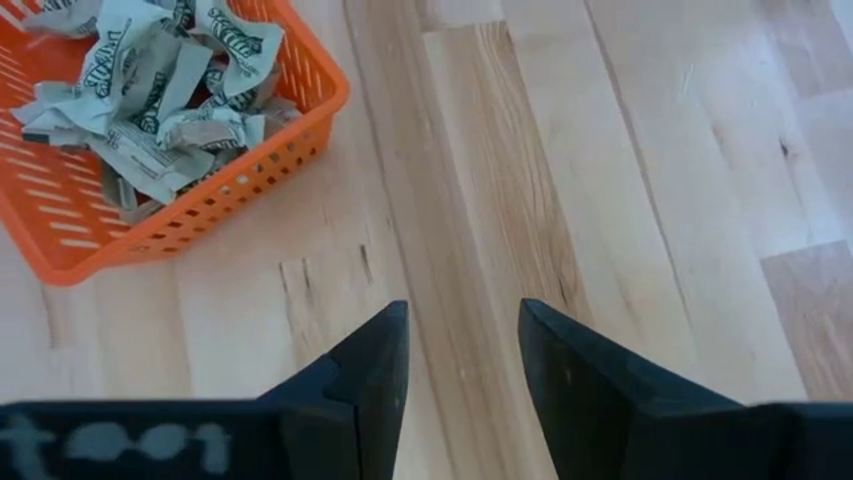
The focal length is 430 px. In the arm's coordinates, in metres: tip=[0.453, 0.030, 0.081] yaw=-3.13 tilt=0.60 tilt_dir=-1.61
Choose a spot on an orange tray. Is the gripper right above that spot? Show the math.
Orange tray: at (273, 151)
Where the gripper would land: (447, 335)
Error right in the image ~ -0.061 m
Error up in the image ~ 0.057 m
Image right, in the arm's axes = (cos(yaw), sin(yaw)) = (cos(-3.13), sin(-3.13)) = (-1.000, -0.012)
Image up, in the arm's axes = (-sin(yaw), cos(yaw)) = (0.012, -1.000)
Move = error right * image right + error up * image up = -0.061 * (-1.000, -0.012) + 0.057 * (0.012, -1.000) = (0.062, -0.056) m
Goal = tip + move = (0.453, 0.030) + (0.062, -0.056) = (0.515, -0.026) m
Length of the move = sqrt(0.062**2 + (-0.056)**2) = 0.084 m
Lined up (within 0.02 m)? 0.084 >= 0.02, so no
